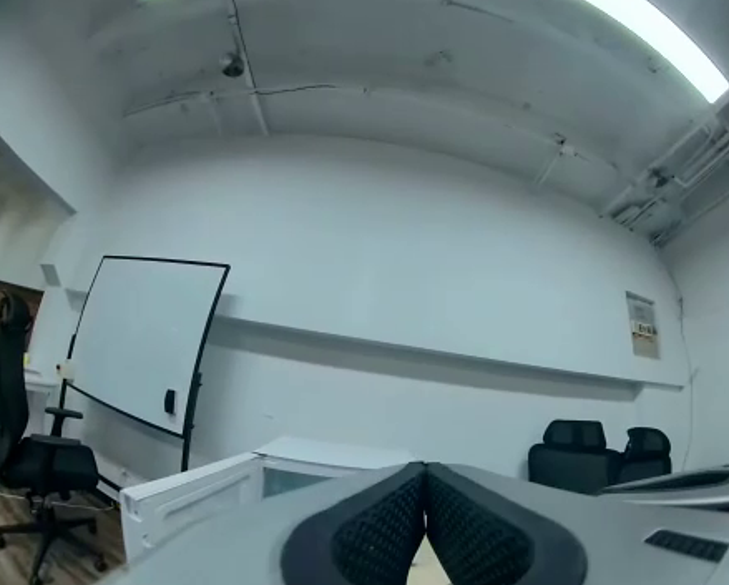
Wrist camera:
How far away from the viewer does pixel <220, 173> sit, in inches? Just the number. 73.1
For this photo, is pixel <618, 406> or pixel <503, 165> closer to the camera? pixel <618, 406>
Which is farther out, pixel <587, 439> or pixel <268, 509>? pixel <587, 439>
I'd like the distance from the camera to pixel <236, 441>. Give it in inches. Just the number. 46.4
